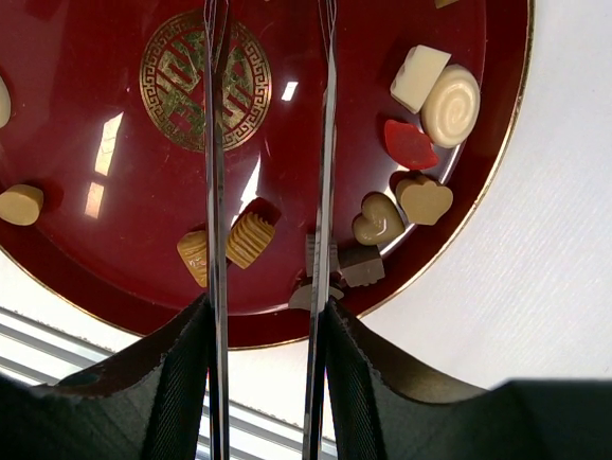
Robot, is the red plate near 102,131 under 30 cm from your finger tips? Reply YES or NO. YES
